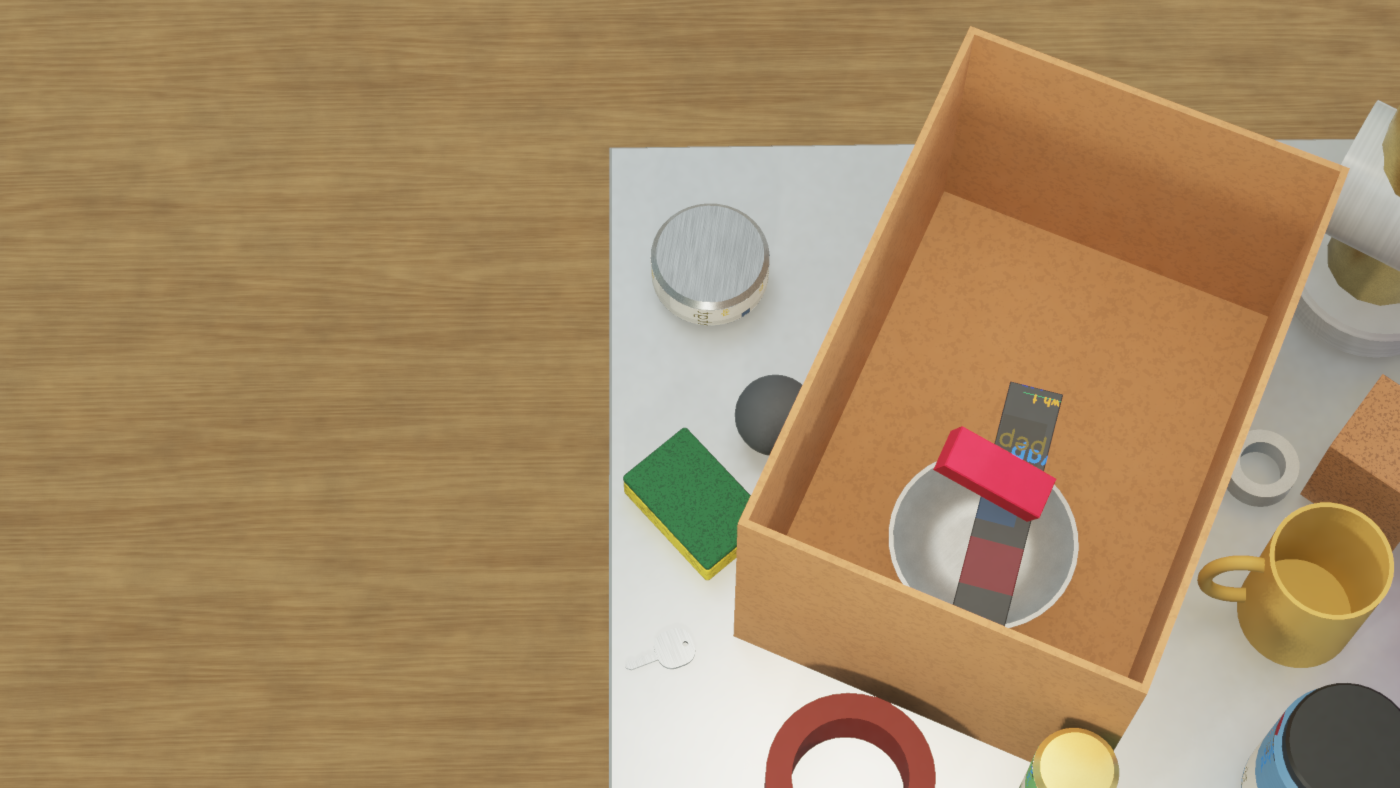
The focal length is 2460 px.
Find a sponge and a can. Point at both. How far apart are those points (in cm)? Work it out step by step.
Sponge: at (690, 501), depth: about 168.3 cm
Can: at (710, 264), depth: about 174.8 cm
Gap across the image: about 16.6 cm
Depth gap = 174.8 - 168.3 = 6.5 cm
Total distance = sqrt(gap across the image^2 + depth gap^2) = sqrt(16.6^2 + 6.5^2) = 17.8 cm
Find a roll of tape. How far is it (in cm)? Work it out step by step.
Location: (1282, 459)
Edges: (1253, 505), (1280, 435)
Size in the image = sqrt((1280 - 1253)^2 + (505 - 435)^2) = 75 px
Real size: about 5.4 cm
Distance = focal length * real size / size in the image = 2460 * 5.4 / 75 = 177.1 cm
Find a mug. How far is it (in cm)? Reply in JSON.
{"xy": [1318, 574], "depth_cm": 168.8}
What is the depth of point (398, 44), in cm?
267.6
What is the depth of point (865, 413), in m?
1.737
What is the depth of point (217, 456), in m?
2.484
